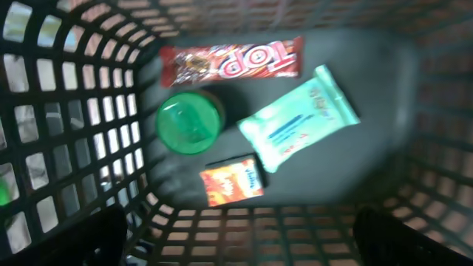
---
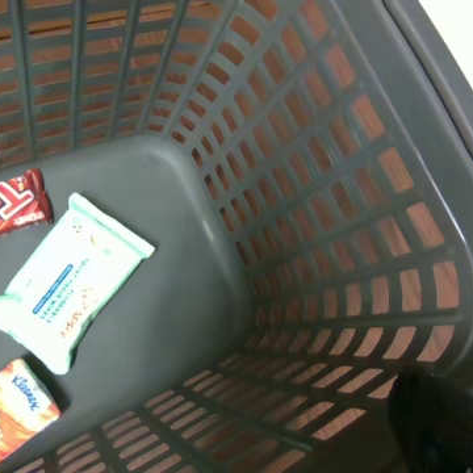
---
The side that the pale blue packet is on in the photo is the left.
